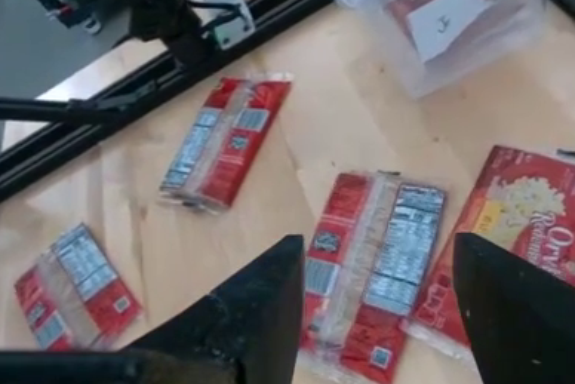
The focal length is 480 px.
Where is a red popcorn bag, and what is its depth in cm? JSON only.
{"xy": [369, 251], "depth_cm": 39.2}
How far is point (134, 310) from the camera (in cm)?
46.2
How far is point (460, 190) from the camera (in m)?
0.402
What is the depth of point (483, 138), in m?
0.418
